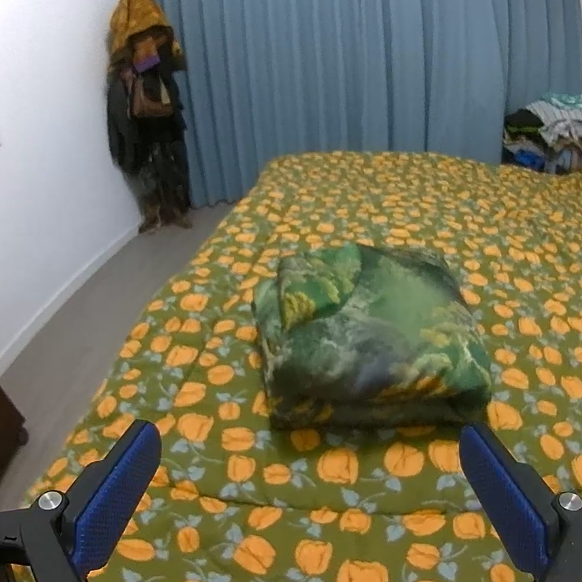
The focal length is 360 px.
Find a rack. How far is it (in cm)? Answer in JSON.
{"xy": [148, 108], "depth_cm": 169.3}
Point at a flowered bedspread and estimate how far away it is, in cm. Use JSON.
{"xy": [571, 262], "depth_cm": 72.9}
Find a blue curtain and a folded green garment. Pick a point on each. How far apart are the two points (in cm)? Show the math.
Blue curtain: at (368, 68), depth ~ 187.7 cm
Folded green garment: at (368, 340), depth ~ 36.2 cm
Gap across the image ~ 170.9 cm
Depth gap = 187.7 - 36.2 = 151.5 cm
Straight-line distance = sqrt(gap across the image**2 + depth gap**2) = sqrt(170.9**2 + 151.5**2) = 228.4 cm
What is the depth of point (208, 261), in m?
0.747
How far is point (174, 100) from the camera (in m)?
1.824
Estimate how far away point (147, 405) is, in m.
0.450
